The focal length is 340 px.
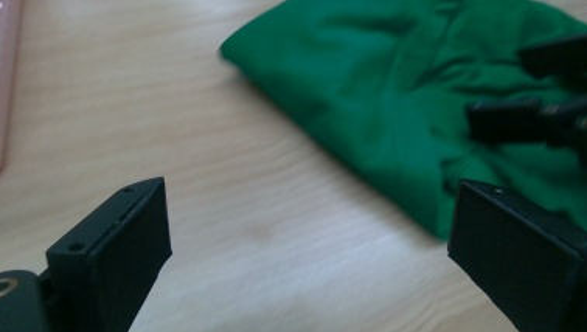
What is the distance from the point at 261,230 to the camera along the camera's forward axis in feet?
0.564

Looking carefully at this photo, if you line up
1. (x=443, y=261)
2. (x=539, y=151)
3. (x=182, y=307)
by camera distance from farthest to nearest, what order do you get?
(x=539, y=151)
(x=443, y=261)
(x=182, y=307)

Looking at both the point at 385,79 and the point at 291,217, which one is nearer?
the point at 291,217

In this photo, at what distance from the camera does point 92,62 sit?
24.2 cm

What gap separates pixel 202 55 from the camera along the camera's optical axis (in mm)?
253

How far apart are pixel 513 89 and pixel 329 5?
0.454ft

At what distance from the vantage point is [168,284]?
15.3cm

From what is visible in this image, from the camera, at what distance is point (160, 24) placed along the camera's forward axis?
0.900 feet

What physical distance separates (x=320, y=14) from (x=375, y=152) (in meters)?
0.110

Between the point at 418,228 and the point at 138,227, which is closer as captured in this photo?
the point at 138,227

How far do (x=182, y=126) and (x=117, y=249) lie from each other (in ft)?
0.510

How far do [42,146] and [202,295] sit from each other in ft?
0.451

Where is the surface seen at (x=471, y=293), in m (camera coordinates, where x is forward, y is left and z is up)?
(0.160, -0.083, -0.060)

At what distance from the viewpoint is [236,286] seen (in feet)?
0.508

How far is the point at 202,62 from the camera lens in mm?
248

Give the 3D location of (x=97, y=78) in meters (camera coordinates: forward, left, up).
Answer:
(0.233, 0.139, 0.062)

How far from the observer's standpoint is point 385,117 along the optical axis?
0.690 feet

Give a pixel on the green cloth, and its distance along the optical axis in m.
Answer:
(407, 87), 0.229 m
